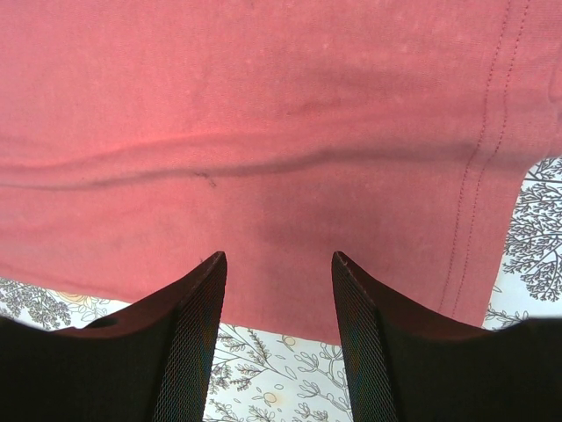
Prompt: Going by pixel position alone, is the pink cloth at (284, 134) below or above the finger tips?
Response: In the photo, the pink cloth at (284, 134) is above the finger tips.

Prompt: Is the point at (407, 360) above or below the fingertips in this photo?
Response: The point at (407, 360) appears below the fingertips in the photo.

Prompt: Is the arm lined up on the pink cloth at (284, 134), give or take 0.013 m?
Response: no

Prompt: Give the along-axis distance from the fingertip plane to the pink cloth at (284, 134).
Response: 55 mm ahead.

